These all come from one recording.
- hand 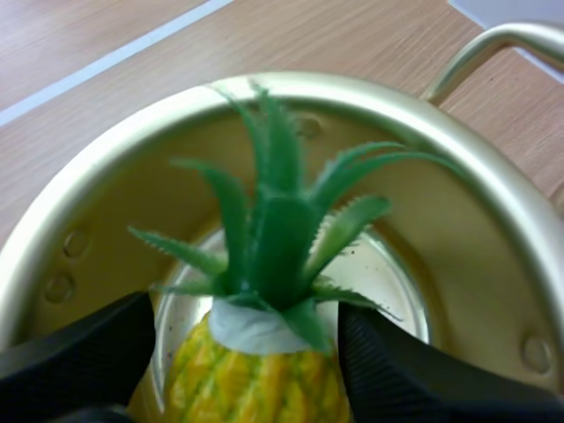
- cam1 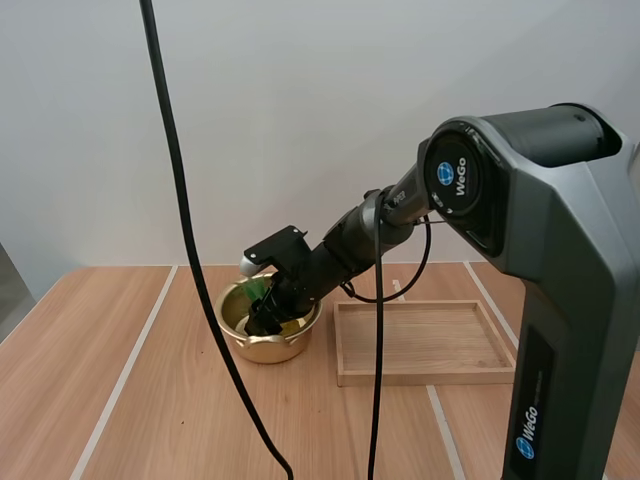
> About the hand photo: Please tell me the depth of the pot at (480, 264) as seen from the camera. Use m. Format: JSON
{"estimate_m": 0.109}
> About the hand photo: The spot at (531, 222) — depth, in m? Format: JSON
{"estimate_m": 0.092}
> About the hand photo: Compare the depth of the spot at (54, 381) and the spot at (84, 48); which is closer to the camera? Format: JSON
{"estimate": "spot at (54, 381)"}
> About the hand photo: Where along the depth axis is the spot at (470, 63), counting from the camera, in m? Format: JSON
{"estimate_m": 0.109}
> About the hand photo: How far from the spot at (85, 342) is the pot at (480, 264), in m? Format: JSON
{"estimate_m": 0.115}
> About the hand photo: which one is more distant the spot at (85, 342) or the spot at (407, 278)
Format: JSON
{"estimate": "spot at (407, 278)"}
